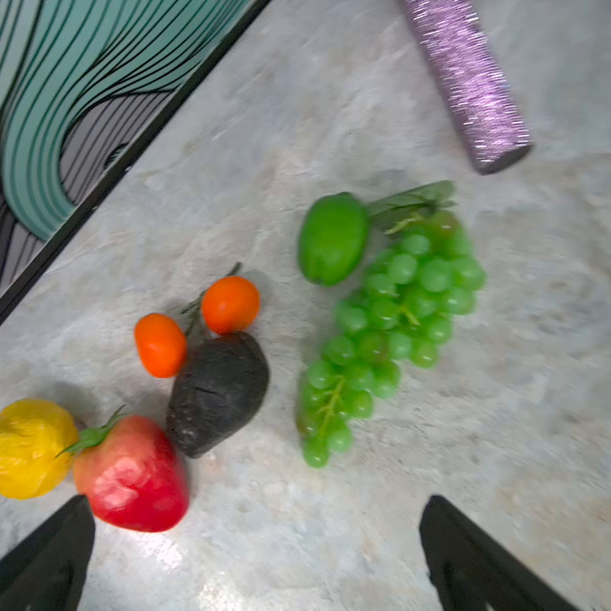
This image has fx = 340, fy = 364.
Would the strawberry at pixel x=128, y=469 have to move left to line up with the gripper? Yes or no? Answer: No
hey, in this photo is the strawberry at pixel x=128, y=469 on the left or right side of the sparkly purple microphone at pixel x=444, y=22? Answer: Left
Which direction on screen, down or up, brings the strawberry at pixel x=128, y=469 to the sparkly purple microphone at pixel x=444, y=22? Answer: Up
